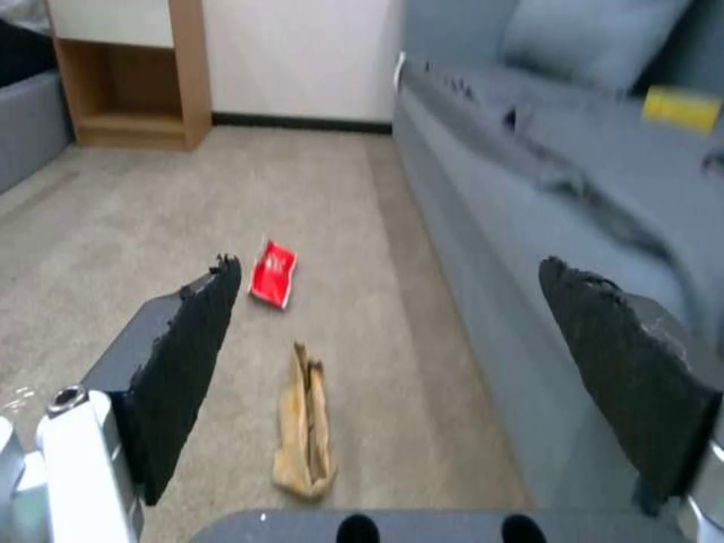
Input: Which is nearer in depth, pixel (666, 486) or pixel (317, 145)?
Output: Pixel (666, 486).
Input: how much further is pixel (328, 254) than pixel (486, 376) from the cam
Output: About 303 millimeters.
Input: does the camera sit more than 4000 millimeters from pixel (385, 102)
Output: No.
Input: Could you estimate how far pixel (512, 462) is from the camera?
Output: About 531 millimeters.
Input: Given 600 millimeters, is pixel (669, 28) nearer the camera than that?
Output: No.
